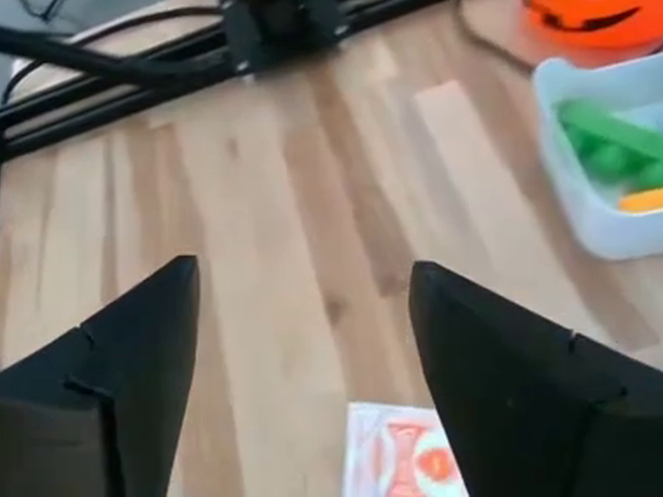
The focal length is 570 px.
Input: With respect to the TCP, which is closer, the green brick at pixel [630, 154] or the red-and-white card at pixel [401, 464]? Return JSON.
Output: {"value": "red-and-white card"}
